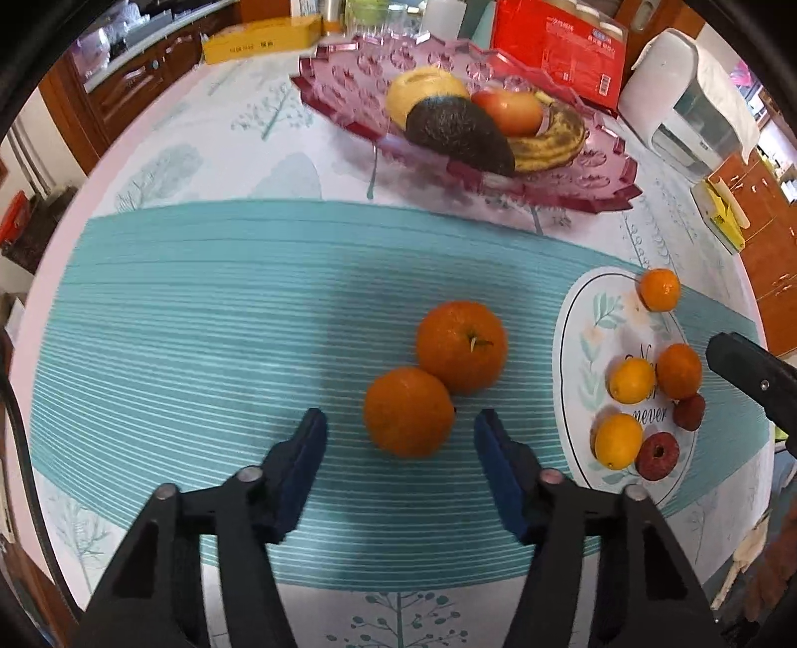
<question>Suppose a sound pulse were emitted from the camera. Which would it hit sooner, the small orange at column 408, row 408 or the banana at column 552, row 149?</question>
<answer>The small orange</answer>
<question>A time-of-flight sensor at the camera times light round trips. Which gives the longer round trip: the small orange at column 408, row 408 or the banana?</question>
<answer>The banana</answer>
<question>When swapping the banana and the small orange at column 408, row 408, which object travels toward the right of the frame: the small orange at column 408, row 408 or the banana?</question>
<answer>The small orange</answer>
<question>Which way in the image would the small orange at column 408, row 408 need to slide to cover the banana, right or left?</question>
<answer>Right</answer>
